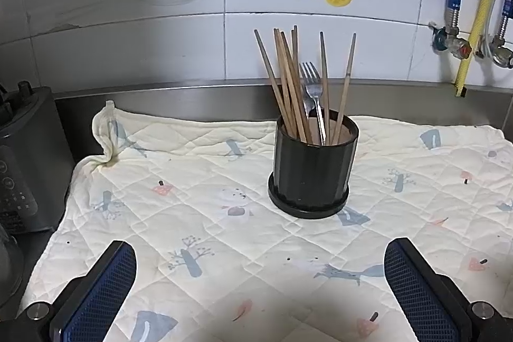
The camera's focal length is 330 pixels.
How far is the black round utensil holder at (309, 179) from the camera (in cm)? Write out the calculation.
Physical size ≈ 9.6 cm
Edges: (274, 160), (350, 171)
Apparent size = √((350 - 274)² + (171 - 160)²) = 77 px
Depth = focal length × physical size / apparent size = 330 × 9.6 / 77 = 41.1 cm
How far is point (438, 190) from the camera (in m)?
0.456
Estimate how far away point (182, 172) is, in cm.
48.4
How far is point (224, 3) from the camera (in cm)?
44.4
